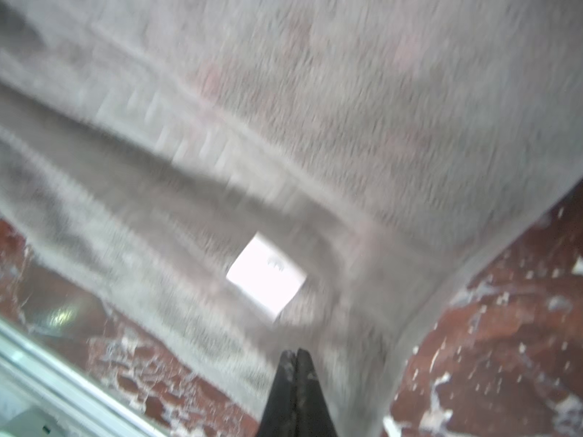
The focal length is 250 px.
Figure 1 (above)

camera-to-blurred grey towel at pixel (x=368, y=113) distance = 11.7 cm.
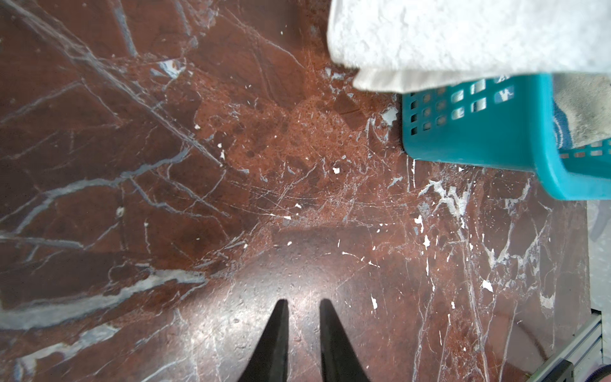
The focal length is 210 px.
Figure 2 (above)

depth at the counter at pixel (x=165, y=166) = 12.1 cm.
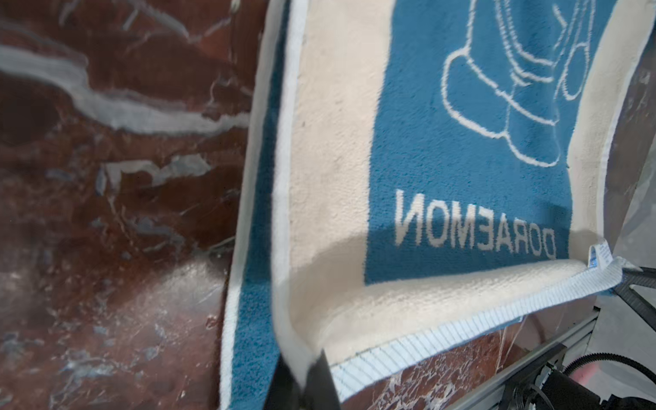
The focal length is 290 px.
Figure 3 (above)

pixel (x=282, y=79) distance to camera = 11.3 cm.
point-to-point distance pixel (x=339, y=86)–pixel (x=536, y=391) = 47.0 cm.
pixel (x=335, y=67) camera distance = 11.9 cm.
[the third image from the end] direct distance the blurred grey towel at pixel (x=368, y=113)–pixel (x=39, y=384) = 38.2 cm.
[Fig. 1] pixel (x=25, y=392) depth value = 25.6 cm.
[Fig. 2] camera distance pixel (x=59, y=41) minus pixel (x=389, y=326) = -9.2 cm.
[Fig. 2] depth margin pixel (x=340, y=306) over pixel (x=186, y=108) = 4.5 cm.
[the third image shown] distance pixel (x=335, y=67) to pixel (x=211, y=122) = 5.4 cm.
